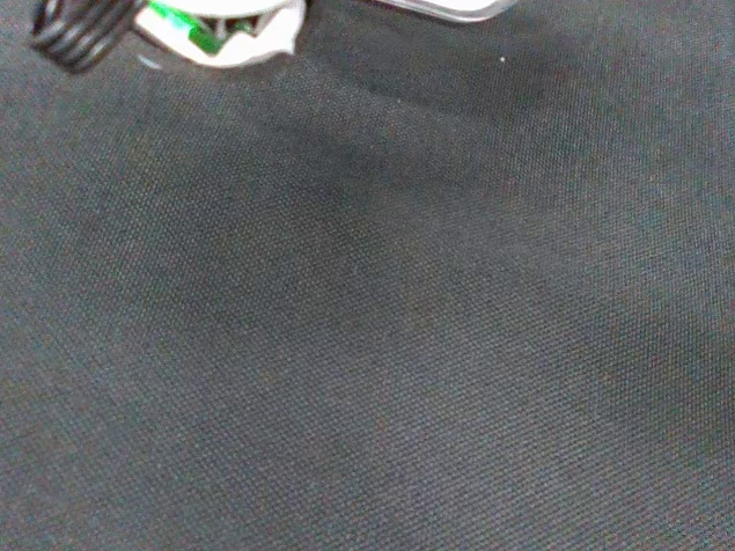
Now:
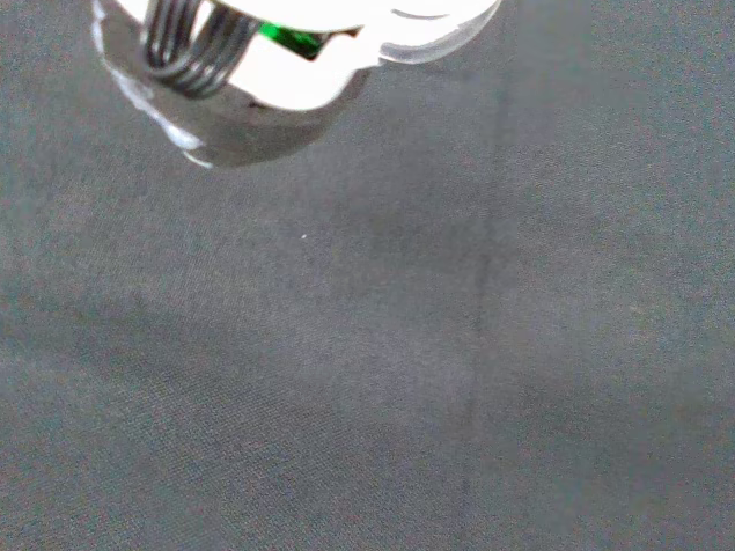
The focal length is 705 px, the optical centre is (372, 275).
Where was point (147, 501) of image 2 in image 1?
[346, 380]
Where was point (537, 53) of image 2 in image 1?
out of view
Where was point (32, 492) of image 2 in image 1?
[197, 362]
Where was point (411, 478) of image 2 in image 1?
[689, 366]
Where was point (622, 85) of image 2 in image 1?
out of view
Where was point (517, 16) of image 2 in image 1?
out of view
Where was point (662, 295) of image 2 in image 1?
out of view
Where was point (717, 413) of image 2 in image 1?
out of view
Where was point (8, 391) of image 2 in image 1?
[156, 235]
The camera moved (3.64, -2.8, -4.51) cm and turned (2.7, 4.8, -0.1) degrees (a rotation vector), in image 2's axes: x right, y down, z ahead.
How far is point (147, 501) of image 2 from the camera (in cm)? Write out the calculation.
Match in image 1: (346, 380)
Lens distortion: small
Without the rotation = (346, 380) rotated by (-2.7, -4.8, 0.1) degrees = (286, 415)
Shift in x = 286 - 147 = 139 px
Pixels from centre = 286 - 372 = -86 px
Depth = (focal length * move right - pixels from centre * move ahead) / shift = (705 * 3.64 - (-86) * (-4.51)) / 139 = (2566.2 - 387.86) / 139 = 2178.34 / 139 = 15.7 cm
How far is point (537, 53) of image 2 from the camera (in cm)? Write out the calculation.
Match in image 1: out of view, so can't triangulate
Depth ≈ 27.0 cm
